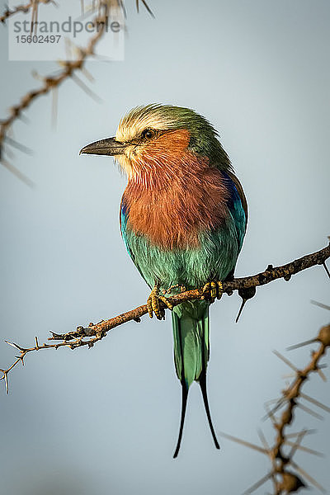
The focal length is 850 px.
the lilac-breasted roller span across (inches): 5
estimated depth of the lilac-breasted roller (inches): 30
